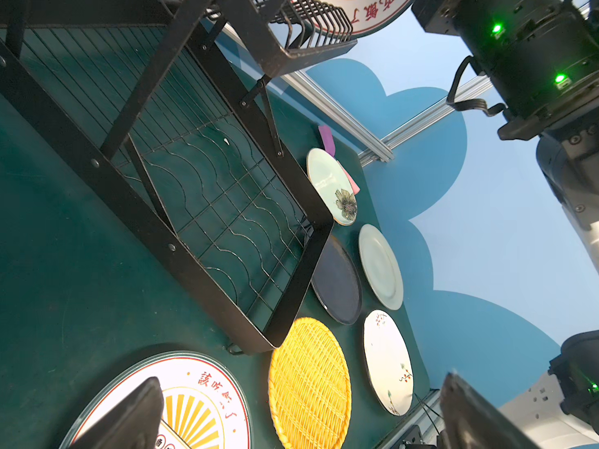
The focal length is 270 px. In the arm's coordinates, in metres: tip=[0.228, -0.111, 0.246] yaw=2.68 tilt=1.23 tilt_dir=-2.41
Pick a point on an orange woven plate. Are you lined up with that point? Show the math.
Orange woven plate: at (308, 369)
Going straight down, the gripper lands at: (95, 417)
Gap right in the image ~ 0.266 m
Gap up in the image ~ 0.063 m
Image right, in the arm's axes = (cos(yaw), sin(yaw)) = (cos(2.68), sin(2.68)) = (-0.895, 0.445)
Image up, in the arm's axes = (-sin(yaw), cos(yaw)) = (-0.445, -0.895)
Move = gap right * image right + gap up * image up = 0.266 * (-0.895, 0.445) + 0.063 * (-0.445, -0.895) = (-0.266, 0.062) m
Goal = tip + move = (0.228, -0.111) + (-0.266, 0.062) = (-0.038, -0.049) m
Length of the move = sqrt((-0.266)**2 + 0.062**2) = 0.273 m
Lined up (within 0.02 m)? 0.273 >= 0.02, so no
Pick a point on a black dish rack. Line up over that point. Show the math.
Black dish rack: at (109, 66)
Going straight down, the gripper lands at: (95, 417)
Gap right in the image ~ -0.111 m (measured in the arm's xy plane; from this camera angle, the point appears right of the landing spot)
Gap up in the image ~ 0.341 m
Image right, in the arm's axes = (cos(yaw), sin(yaw)) = (cos(2.68), sin(2.68)) = (-0.895, 0.445)
Image up, in the arm's axes = (-sin(yaw), cos(yaw)) = (-0.445, -0.895)
Move = gap right * image right + gap up * image up = -0.111 * (-0.895, 0.445) + 0.341 * (-0.445, -0.895) = (-0.052, -0.355) m
Goal = tip + move = (0.228, -0.111) + (-0.052, -0.355) = (0.176, -0.466) m
Length of the move = sqrt((-0.052)**2 + (-0.355)**2) = 0.359 m
Lined up before moving (within 0.02 m)? 0.359 >= 0.02, so no
